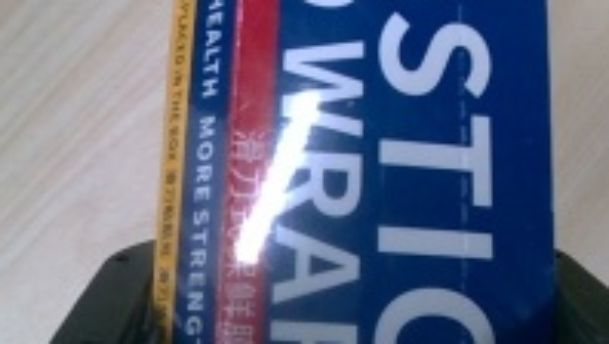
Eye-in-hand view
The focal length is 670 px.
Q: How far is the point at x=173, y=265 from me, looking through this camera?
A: 8.3 centimeters
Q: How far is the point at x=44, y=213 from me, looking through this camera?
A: 20.2 centimeters
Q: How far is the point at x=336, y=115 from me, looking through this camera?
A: 8.7 centimeters
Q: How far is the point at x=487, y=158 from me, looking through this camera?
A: 8.8 centimeters
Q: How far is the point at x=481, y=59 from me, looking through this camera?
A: 9.3 centimeters
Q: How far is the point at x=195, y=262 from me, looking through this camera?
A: 8.2 centimeters
